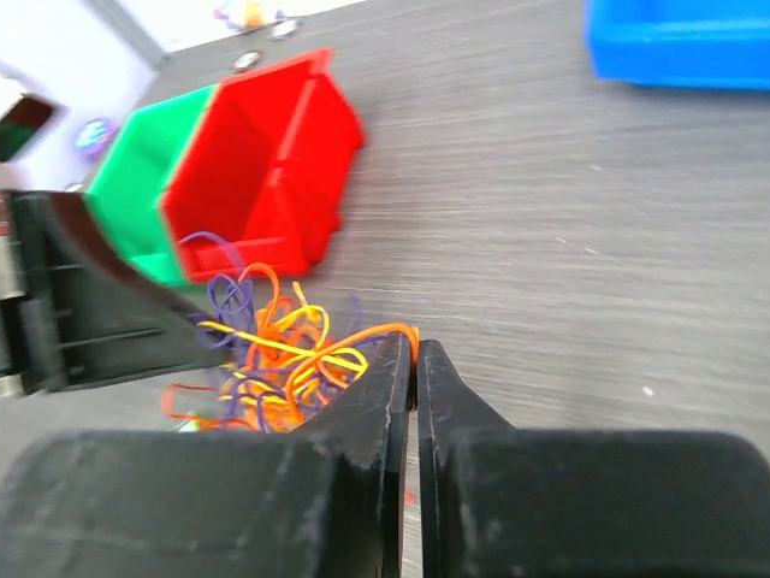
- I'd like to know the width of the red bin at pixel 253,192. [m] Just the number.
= 0.172
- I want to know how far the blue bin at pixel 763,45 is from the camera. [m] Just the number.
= 0.272
